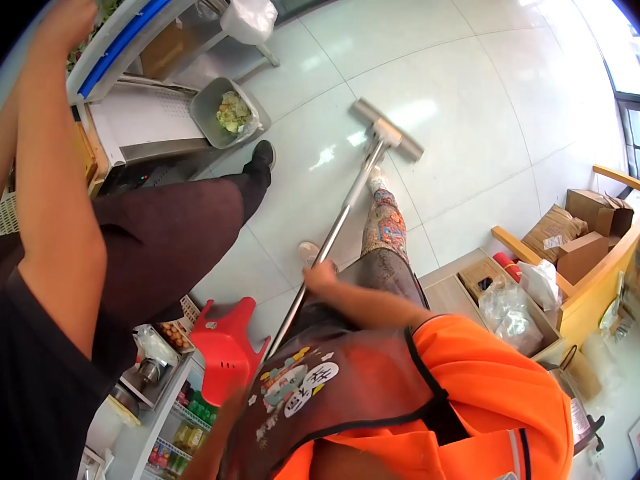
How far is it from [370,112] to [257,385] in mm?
1038

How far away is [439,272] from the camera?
1210 millimetres

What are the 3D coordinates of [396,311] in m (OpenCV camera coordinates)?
(0.112, 0.105, 0.339)

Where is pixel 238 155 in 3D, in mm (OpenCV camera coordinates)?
(-386, -400, 1065)

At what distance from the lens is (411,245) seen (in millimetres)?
1189

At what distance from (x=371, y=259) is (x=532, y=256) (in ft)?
2.591

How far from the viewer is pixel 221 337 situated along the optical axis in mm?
1190

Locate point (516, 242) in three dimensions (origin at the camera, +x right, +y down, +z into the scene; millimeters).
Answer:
(952, 1, 916)

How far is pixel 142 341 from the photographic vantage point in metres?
1.071

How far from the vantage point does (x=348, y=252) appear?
1.126 m

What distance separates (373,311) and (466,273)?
3.074ft

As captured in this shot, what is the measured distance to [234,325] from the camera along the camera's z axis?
121.8 cm

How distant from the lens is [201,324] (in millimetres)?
1215

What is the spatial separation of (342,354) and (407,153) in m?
0.975

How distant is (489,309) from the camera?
77.1 centimetres

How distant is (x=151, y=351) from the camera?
1.079 m
